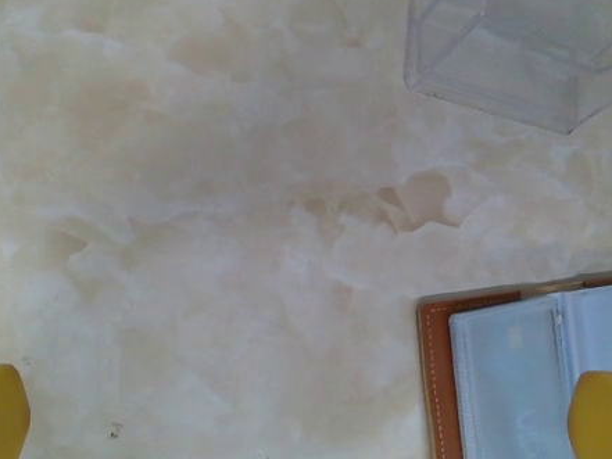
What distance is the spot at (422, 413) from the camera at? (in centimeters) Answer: 24.4 centimeters.
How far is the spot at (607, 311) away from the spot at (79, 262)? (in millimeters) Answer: 251 millimeters.
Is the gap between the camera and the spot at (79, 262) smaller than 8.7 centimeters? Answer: No.
